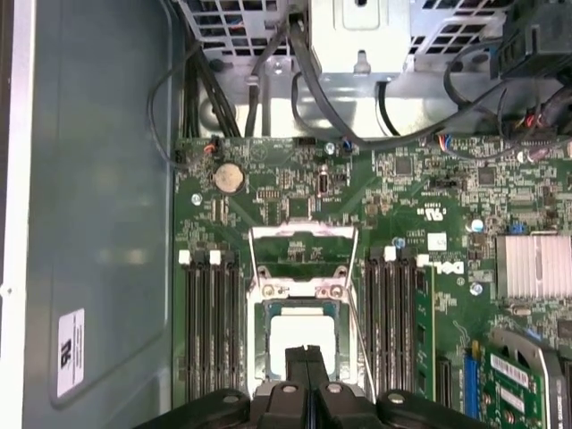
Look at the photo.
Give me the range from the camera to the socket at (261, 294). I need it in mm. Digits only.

243

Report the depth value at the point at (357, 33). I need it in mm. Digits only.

171

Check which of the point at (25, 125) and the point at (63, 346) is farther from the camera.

point at (63, 346)

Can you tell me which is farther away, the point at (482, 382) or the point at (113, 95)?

point at (482, 382)

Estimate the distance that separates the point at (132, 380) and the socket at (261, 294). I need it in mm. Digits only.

92

